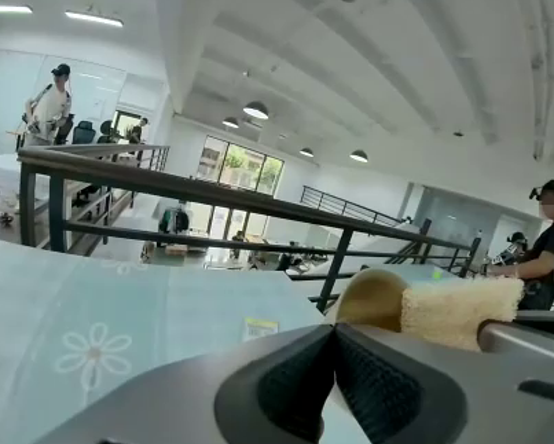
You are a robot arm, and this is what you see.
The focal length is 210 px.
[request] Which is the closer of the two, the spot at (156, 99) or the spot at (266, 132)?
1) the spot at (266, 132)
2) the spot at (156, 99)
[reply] 2) the spot at (156, 99)
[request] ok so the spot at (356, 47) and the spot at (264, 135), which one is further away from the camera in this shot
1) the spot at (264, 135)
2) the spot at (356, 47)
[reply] 1) the spot at (264, 135)
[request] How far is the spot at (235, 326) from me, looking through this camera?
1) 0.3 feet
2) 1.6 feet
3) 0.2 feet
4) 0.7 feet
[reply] 2) 1.6 feet
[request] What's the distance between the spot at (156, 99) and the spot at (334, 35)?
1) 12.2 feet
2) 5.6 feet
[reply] 1) 12.2 feet
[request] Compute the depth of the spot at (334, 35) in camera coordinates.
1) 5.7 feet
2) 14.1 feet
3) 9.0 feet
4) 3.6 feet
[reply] 3) 9.0 feet
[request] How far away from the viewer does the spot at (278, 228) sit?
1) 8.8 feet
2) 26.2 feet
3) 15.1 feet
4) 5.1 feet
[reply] 2) 26.2 feet
